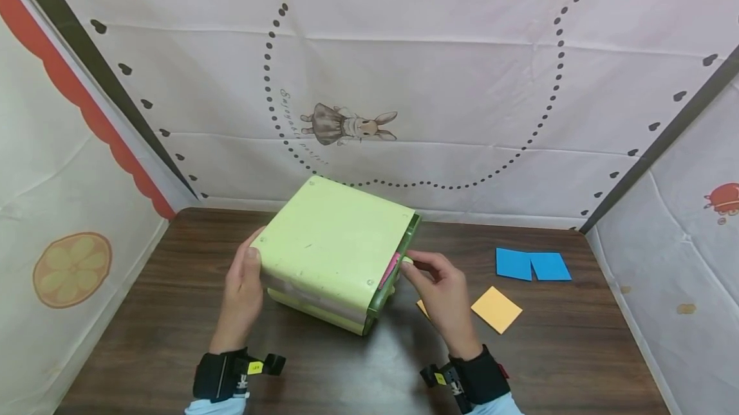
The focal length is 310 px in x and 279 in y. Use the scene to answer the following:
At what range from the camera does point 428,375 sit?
1.421 ft

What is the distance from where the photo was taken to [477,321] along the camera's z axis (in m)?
0.603

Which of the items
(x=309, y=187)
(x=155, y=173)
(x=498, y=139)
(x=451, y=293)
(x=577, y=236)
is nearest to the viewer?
(x=451, y=293)

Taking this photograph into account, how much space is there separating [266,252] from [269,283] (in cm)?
11.6

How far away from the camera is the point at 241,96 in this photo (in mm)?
527

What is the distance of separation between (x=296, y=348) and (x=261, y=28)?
0.571 m

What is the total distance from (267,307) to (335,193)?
0.308 metres

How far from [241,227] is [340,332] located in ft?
1.207

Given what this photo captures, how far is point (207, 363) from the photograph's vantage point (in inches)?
15.92

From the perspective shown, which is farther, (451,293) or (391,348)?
(391,348)

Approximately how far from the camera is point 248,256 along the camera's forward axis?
0.440m

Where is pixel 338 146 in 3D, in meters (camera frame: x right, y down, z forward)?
(-0.059, -0.133, 0.613)

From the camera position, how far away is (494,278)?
2.169 feet

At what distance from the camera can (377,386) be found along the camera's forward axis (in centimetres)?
53.6

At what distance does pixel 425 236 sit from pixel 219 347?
495 millimetres

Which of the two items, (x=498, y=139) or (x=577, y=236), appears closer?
(x=498, y=139)

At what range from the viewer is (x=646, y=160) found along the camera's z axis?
58.2cm

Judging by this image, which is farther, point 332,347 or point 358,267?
point 332,347

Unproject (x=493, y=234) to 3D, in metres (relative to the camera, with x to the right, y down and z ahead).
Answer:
(0.306, 0.073, 0.754)

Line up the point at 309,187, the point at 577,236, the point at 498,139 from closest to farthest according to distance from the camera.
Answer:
the point at 309,187, the point at 498,139, the point at 577,236

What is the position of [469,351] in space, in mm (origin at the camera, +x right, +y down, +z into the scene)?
(126, 202, 388)

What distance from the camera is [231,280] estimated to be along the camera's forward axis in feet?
1.440

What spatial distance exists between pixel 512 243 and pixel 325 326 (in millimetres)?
467
